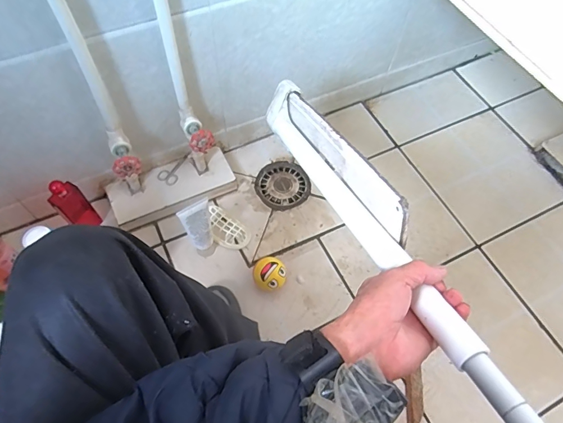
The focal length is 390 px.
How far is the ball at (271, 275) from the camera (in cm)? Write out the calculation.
Opposite edges: (269, 256), (269, 290)
Real span ≈ 6.8 cm
Span in pixels = 290 - 256 = 34 px
Depth = focal length · real span / span in pixels = 390 · 6.8 / 34 = 78.0 cm
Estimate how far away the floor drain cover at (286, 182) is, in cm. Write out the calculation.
Opposite edges: (254, 185), (311, 185)
Real span ≈ 13.6 cm
Span in pixels = 311 - 254 = 57 px
Depth = focal length · real span / span in pixels = 390 · 13.6 / 57 = 93.1 cm
